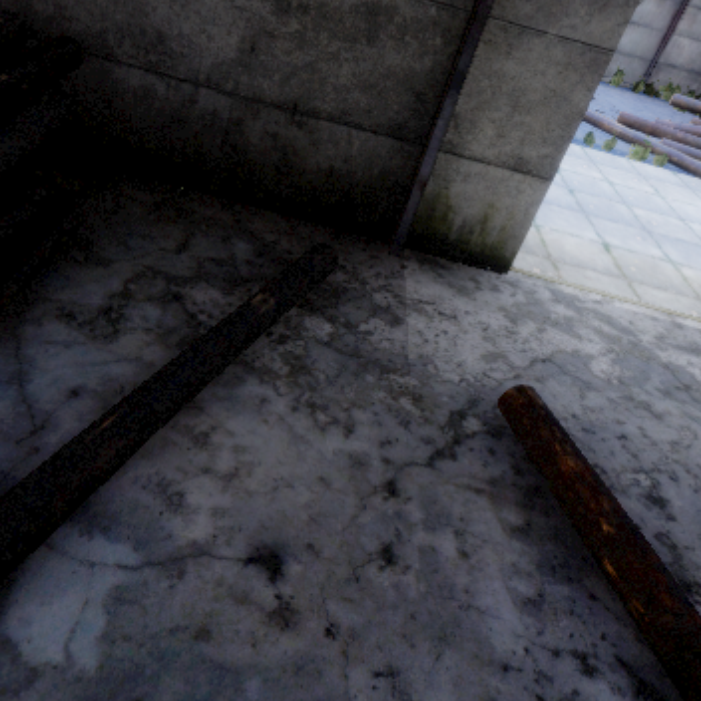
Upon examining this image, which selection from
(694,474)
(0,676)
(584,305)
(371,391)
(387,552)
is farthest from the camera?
(584,305)

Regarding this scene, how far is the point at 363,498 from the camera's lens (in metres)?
4.22

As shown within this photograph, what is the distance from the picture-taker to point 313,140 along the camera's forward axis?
6410mm

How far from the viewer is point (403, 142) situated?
6389 mm

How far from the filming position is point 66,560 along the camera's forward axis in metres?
3.32

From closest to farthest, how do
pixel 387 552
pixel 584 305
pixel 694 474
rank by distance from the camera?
1. pixel 387 552
2. pixel 694 474
3. pixel 584 305

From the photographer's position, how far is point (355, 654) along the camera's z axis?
3.45 metres

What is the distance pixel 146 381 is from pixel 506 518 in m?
2.52

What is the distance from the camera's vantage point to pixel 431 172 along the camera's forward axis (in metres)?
6.57

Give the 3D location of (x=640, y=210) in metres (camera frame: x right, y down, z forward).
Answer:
(4.79, -2.40, 10.83)

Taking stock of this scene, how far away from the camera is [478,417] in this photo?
17.1ft

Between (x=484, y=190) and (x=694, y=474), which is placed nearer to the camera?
(x=694, y=474)

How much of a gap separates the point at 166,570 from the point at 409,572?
1.38 m

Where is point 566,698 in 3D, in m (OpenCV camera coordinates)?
(1.09, 1.75, 3.64)

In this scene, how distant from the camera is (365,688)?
3.34 meters

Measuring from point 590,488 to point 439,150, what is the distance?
361 centimetres

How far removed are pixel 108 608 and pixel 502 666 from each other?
81.0 inches

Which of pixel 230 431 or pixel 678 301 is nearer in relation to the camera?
pixel 230 431

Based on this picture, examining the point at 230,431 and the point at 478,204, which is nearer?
the point at 230,431

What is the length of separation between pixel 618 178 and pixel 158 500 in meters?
11.1

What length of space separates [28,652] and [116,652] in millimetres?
384

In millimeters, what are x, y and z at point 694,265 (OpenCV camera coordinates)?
(4855, -1271, 9414)

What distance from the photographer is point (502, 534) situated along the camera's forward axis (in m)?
4.35
